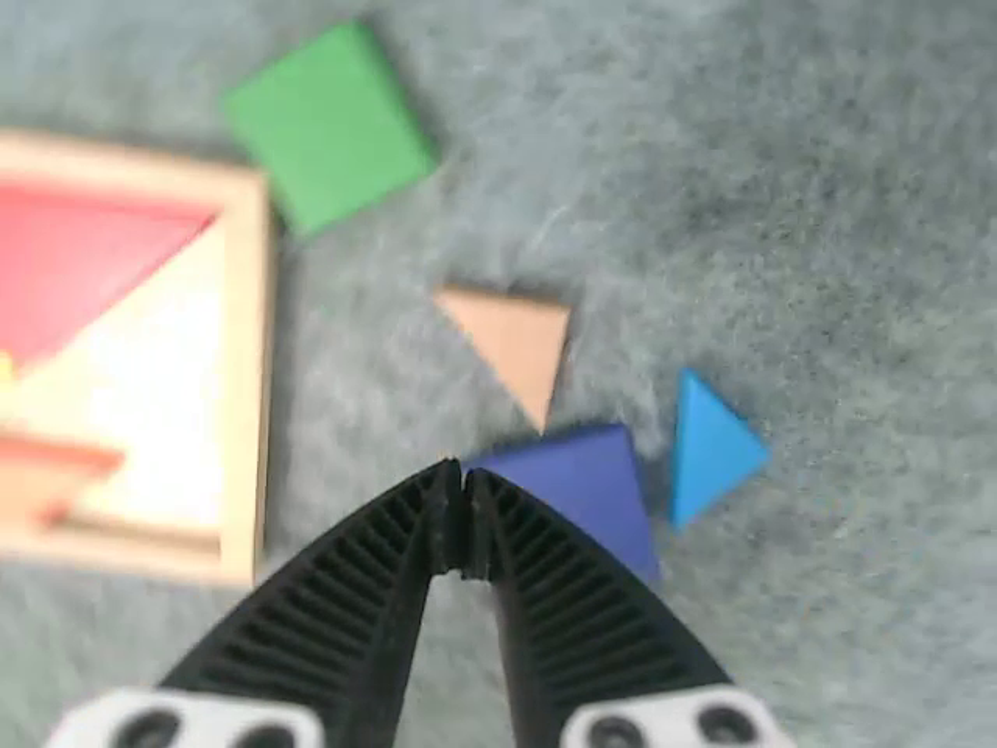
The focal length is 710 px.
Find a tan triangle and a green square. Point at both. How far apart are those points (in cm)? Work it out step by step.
Tan triangle: at (511, 340), depth ≈ 18.2 cm
Green square: at (327, 125), depth ≈ 15.7 cm
Gap across the image ≈ 6.3 cm
Depth gap = 18.2 - 15.7 = 2.5 cm
Distance = sqrt(gap across the image^2 + depth gap^2) = sqrt(6.3^2 + 2.5^2) = 6.8 cm
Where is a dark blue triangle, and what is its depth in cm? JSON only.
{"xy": [583, 483], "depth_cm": 19.5}
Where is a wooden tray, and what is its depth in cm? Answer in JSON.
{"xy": [246, 360], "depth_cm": 18.1}
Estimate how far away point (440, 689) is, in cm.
23.8
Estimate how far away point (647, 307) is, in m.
0.18
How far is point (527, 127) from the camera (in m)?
0.17
